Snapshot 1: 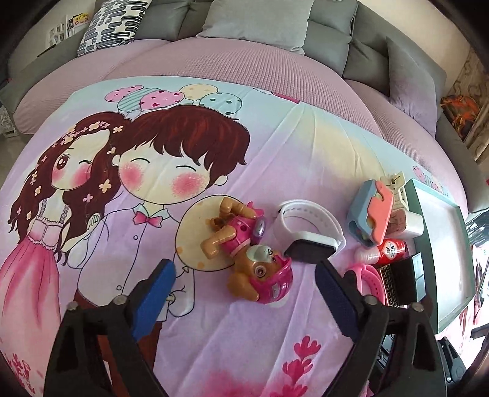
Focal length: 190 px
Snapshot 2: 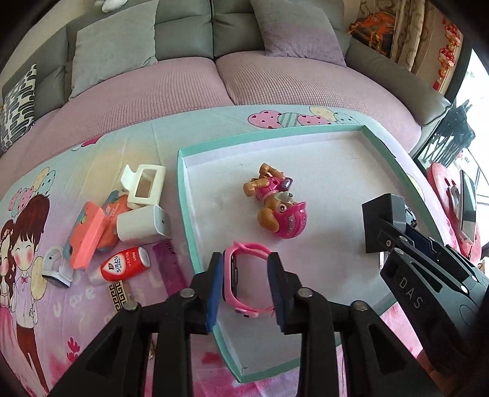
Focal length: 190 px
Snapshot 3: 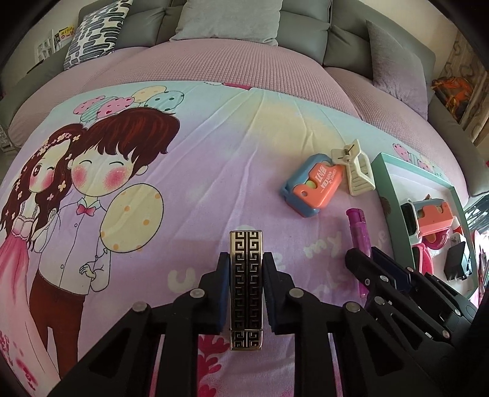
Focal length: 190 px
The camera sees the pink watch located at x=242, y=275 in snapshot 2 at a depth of 16.0 centimeters.
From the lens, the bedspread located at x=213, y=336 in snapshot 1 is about 10.9 centimeters away.
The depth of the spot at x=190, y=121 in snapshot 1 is 19.5 centimeters.
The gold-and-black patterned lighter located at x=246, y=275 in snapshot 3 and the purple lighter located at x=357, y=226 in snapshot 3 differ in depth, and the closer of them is the gold-and-black patterned lighter.
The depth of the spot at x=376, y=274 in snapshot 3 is 10.2 centimeters.
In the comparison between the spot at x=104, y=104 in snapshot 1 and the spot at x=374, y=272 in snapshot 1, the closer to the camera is the spot at x=374, y=272 in snapshot 1.
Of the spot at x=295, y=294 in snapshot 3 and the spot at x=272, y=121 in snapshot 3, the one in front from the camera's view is the spot at x=295, y=294 in snapshot 3.
